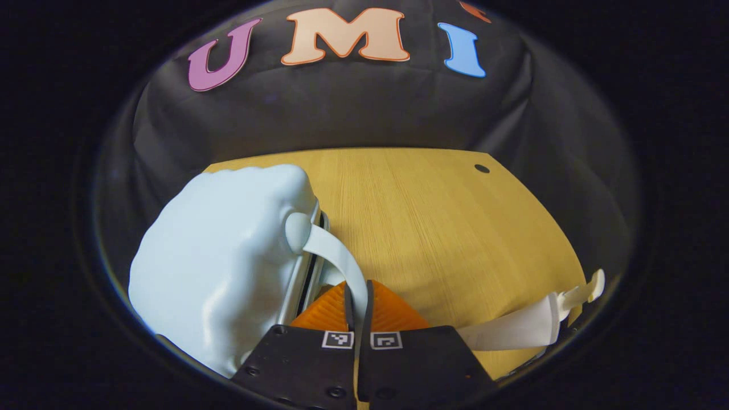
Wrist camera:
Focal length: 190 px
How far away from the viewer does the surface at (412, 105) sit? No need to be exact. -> 0.46 m
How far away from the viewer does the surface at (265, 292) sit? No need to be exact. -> 0.10 m
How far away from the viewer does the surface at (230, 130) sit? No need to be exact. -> 0.43 m
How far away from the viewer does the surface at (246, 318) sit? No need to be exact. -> 0.08 m
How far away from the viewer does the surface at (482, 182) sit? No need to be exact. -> 0.42 m
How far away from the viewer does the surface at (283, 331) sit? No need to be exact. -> 0.06 m
